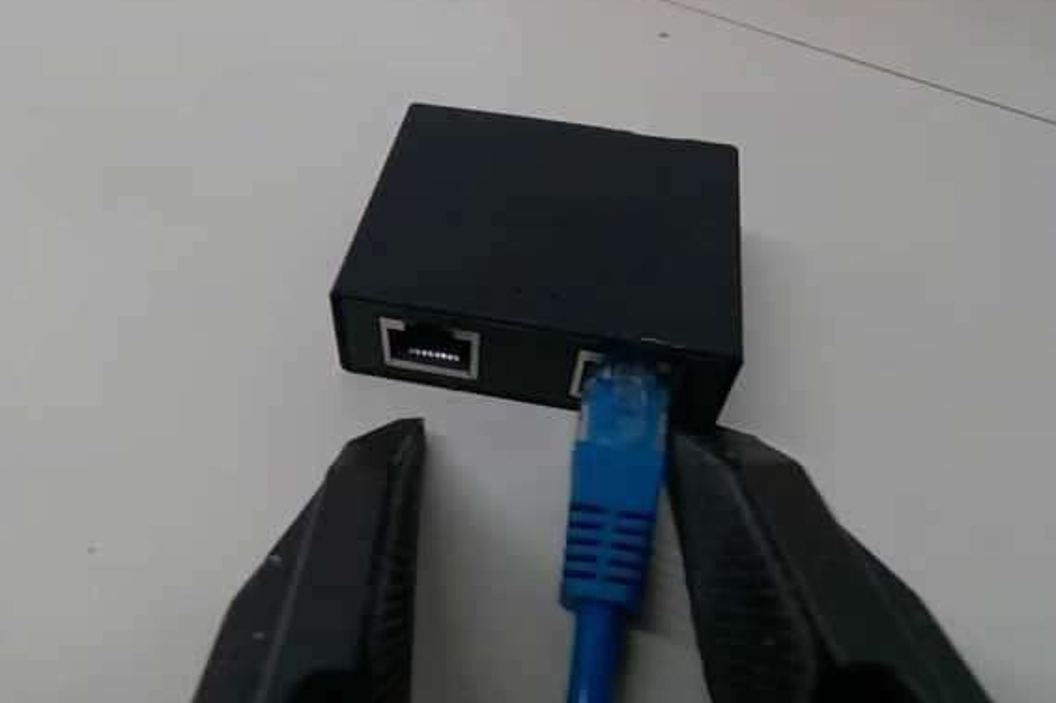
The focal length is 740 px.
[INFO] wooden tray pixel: No wooden tray in this image.
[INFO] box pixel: <552, 245>
